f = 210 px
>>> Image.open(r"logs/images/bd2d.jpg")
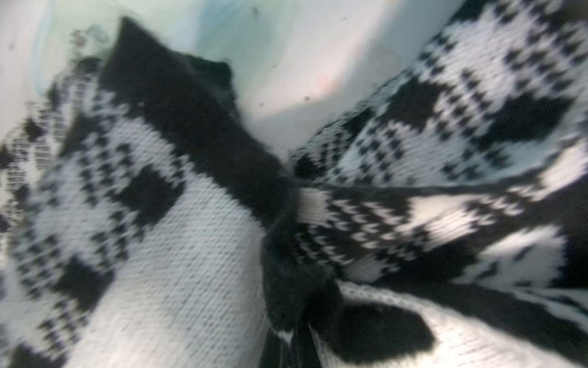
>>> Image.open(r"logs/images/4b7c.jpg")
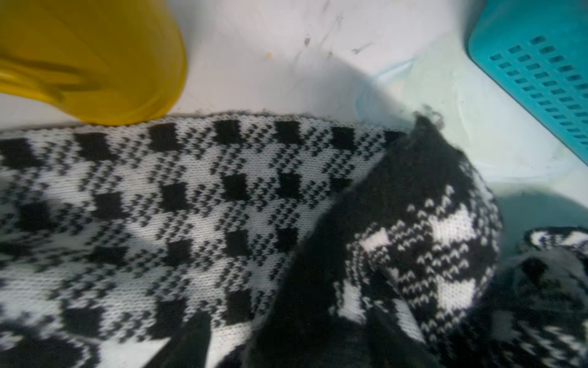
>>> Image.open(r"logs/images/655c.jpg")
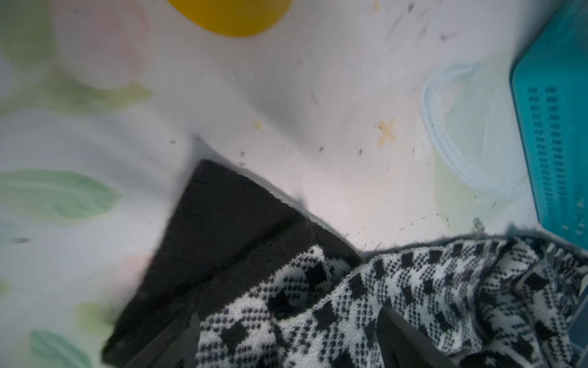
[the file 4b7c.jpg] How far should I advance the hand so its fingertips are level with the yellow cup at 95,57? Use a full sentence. In the gripper's forward direction, the gap from the tips to the yellow cup at 95,57 measures 33 mm.
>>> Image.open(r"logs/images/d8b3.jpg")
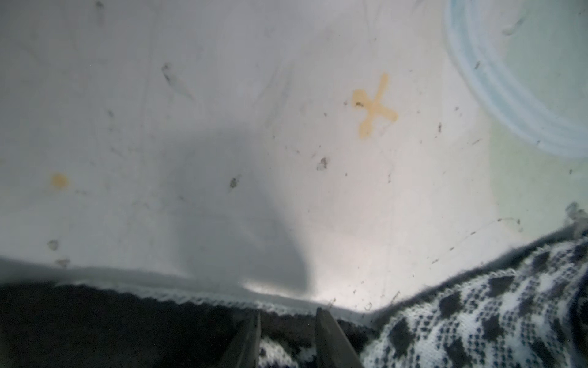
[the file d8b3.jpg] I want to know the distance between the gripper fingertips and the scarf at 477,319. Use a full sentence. The scarf at 477,319 is located 141 mm from the end effector's fingertips.
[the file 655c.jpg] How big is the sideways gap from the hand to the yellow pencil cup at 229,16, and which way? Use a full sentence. I need to move sideways to line up with the yellow pencil cup at 229,16, and the move is 34 mm left.
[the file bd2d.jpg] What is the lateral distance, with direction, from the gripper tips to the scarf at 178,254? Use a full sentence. Taken left-right from the claw, the scarf at 178,254 is located 44 mm left.
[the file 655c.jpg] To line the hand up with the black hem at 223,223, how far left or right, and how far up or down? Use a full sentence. For a straight-on approach to the black hem at 223,223, shift the end effector 47 mm left and 4 mm up.
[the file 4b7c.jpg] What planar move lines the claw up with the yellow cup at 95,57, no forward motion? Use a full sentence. Lining up the fingers on the yellow cup at 95,57 means moving them 75 mm left and 97 mm up.
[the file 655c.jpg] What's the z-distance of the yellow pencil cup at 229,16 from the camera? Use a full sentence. The range from the camera to the yellow pencil cup at 229,16 is 121 mm.
